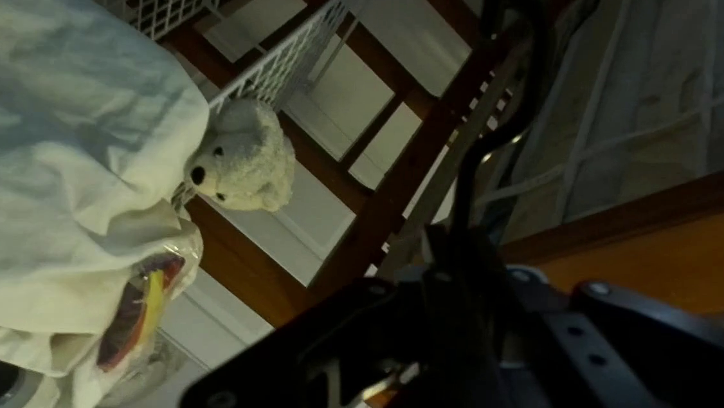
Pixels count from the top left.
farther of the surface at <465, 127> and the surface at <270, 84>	The surface at <465, 127>.
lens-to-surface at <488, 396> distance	7.6 centimetres.
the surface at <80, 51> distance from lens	30.8 centimetres.
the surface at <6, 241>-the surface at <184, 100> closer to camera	The surface at <6, 241>.
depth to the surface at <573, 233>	40.7 centimetres.
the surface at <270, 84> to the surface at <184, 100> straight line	17.7 centimetres.
